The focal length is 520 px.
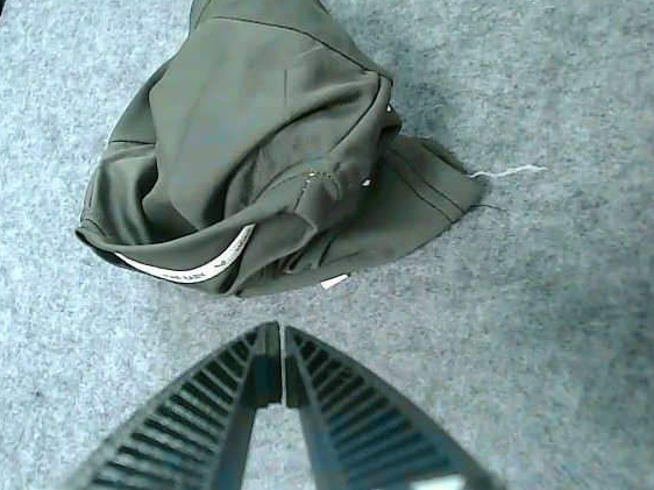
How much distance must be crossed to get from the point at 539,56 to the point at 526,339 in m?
0.126

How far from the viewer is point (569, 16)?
23.9cm

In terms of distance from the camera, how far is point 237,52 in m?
0.203

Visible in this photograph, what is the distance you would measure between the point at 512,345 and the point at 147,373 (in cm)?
18.6

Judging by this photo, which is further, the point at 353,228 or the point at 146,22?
the point at 146,22

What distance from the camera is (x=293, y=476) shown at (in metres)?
0.241

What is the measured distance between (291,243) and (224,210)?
33mm

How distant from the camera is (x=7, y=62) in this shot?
0.378 m

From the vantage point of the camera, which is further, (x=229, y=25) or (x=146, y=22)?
(x=146, y=22)

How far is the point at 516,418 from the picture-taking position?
213 mm

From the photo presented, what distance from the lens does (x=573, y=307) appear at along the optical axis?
21.5 cm

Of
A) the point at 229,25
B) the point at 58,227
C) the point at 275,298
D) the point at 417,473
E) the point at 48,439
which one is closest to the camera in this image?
the point at 417,473

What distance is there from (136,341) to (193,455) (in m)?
0.219

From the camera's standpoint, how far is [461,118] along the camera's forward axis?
0.247m

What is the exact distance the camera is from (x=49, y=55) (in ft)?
1.191

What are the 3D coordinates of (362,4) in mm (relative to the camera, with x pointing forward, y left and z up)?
(280, -19, 127)

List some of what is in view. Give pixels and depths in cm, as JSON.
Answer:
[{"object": "table", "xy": [568, 318], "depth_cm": 21.5}, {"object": "crumpled dark shirt", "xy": [255, 142], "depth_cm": 19.3}]

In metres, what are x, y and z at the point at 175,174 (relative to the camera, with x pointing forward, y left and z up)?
(0.210, 0.061, 0.029)
